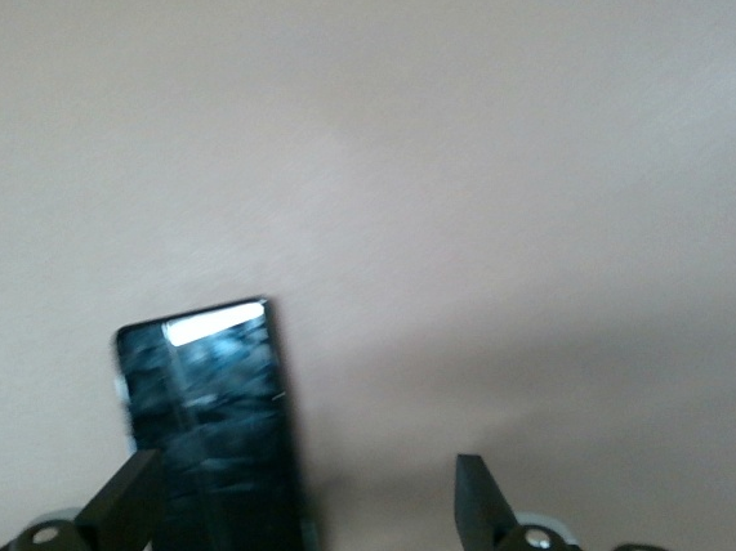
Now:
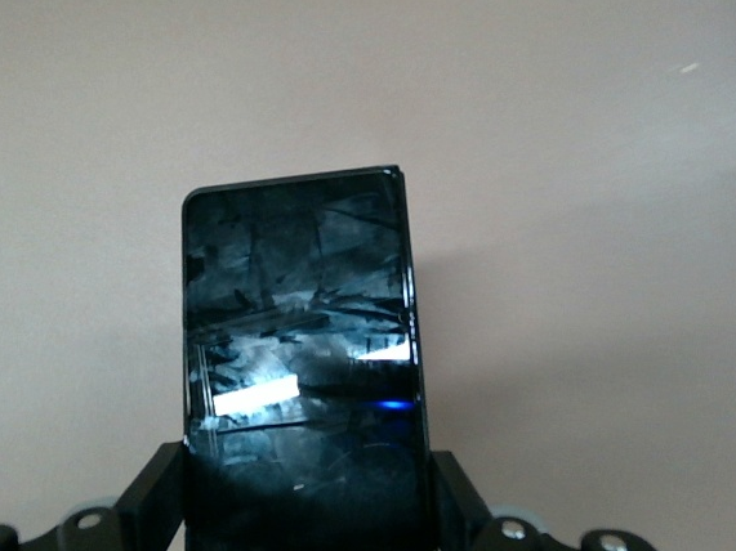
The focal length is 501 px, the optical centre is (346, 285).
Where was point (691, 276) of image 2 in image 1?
out of view
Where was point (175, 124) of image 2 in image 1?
[84, 134]
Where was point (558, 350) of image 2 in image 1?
[611, 387]
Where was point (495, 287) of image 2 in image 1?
[515, 307]
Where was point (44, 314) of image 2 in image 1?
out of view
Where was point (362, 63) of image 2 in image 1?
[312, 27]
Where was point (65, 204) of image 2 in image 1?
out of view
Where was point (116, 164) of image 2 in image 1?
[18, 192]
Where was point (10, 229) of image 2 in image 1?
out of view
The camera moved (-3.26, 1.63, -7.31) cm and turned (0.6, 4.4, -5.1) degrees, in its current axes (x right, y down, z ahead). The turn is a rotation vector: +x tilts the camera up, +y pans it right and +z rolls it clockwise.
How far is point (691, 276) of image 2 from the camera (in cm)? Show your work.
Same point in image 1: out of view, so can't triangulate
Estimated depth: about 29.2 cm
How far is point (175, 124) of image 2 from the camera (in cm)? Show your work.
Same point in image 1: (84, 134)
Lens distortion: small
Without the rotation = (84, 134) rotated by (-0.6, -4.4, 5.1) degrees = (49, 108)
Parallax in x = 49 - 175 = -126 px
Pixels from centre = 49 - 346 = -297 px
Depth = (focal length * move right - pixels from centre * move ahead) / parallax = (501 * (-3.26) - (-297) * (-7.31)) / (-126) = (-1633.26 - 2171.07) / (-126) = -3804.33 / (-126) = 30.2 cm
